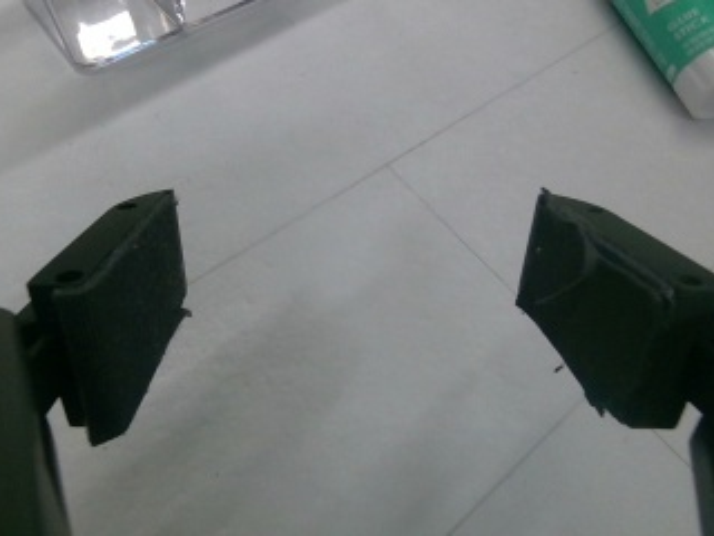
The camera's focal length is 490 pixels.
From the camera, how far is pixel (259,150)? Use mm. about 164 mm
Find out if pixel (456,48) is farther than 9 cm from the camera yes
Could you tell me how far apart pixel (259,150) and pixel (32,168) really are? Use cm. about 7.4 cm
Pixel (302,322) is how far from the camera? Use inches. about 5.4 in
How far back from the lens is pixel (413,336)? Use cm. about 14.0 cm
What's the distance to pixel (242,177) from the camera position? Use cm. about 15.8 cm
